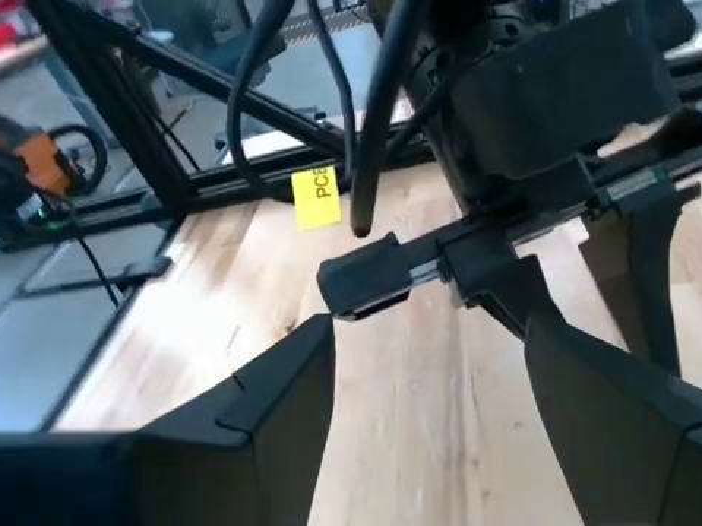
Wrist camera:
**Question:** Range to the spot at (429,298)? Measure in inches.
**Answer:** ~13.7 in

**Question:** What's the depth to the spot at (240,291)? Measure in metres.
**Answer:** ~0.435 m

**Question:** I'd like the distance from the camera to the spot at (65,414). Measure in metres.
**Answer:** ~0.386 m

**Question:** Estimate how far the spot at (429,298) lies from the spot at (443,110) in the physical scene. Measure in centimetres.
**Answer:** ~19.6 cm

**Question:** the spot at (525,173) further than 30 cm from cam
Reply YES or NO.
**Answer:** NO

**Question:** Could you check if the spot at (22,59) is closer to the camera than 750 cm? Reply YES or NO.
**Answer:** YES

